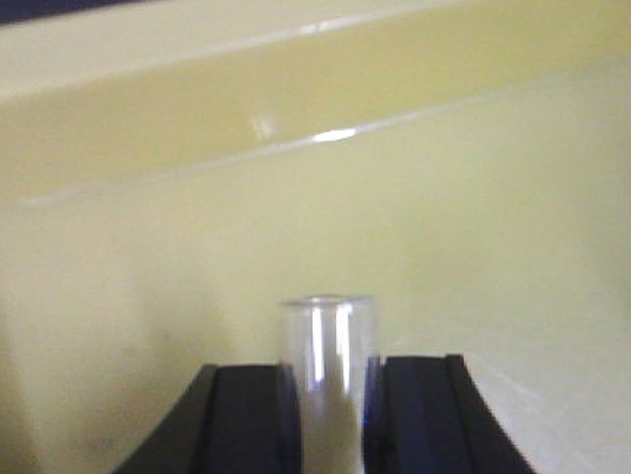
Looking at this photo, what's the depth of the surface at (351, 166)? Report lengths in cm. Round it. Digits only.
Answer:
18
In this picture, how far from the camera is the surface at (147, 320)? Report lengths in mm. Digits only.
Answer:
158
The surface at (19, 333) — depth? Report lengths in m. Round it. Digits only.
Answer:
0.15
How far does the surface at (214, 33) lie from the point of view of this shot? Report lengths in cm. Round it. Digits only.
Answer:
14
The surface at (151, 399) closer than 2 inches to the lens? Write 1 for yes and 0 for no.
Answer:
0
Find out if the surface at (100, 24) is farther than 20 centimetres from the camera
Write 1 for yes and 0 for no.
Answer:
0
